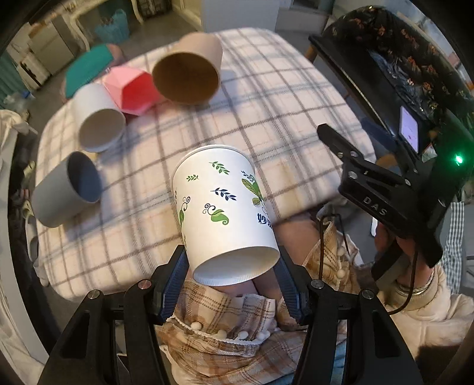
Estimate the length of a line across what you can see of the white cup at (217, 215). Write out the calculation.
Real span ≈ 5.2 cm
Edge pixels: (181, 226), (262, 202)
Span in the image = √((262 − 181)² + (226 − 202)²) = 84 px
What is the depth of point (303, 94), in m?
0.225
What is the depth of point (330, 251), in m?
0.215
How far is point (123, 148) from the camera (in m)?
0.209
